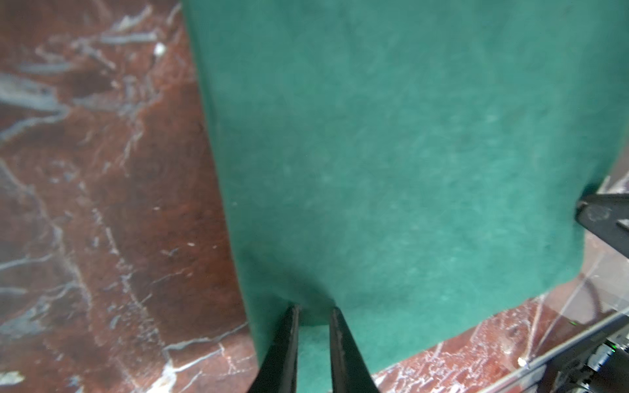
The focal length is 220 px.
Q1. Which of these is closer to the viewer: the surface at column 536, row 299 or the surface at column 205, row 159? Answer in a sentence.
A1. Of the surface at column 536, row 299 and the surface at column 205, row 159, nearest the camera position is the surface at column 205, row 159.

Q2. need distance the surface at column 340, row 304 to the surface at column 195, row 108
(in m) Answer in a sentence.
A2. The Euclidean distance from the surface at column 340, row 304 to the surface at column 195, row 108 measures 0.094 m.

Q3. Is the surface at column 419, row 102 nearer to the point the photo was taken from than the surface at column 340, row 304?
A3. yes

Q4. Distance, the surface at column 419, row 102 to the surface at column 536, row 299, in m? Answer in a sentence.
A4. The 3D distance between the surface at column 419, row 102 and the surface at column 536, row 299 comes to 0.242 m.

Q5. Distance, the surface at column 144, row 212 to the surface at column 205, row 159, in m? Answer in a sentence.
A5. Measured in 3D, the distance from the surface at column 144, row 212 to the surface at column 205, row 159 is 0.025 m.

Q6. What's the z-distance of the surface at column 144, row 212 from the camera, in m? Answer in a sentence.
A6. The z-distance from the camera to the surface at column 144, row 212 is 0.072 m.

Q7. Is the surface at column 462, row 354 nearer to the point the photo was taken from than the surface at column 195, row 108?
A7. no

